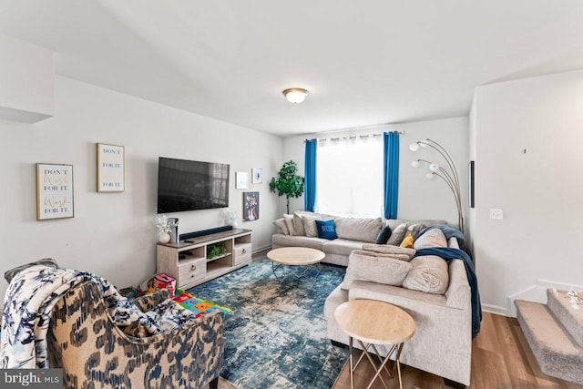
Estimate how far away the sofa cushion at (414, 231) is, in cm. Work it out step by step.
Opposite edges: (405, 236), (426, 225)
True size ≈ 40.0 cm
Apparent size = √((426 − 405)² + (236 − 225)²) = 24 px
Focal length ≈ 260 px
Distance from the camera = focal length × true size / apparent size = 260 × 40.0 / 24 = 433.3 cm
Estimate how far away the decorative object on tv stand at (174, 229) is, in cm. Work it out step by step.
Opposite edges: (173, 217), (174, 243)
True size ≈ 38.2 cm
Apparent size = √((174 − 173)² + (243 − 217)²) = 26 px
Distance from the camera = focal length × true size / apparent size = 260 × 38.2 / 26 = 382.0 cm
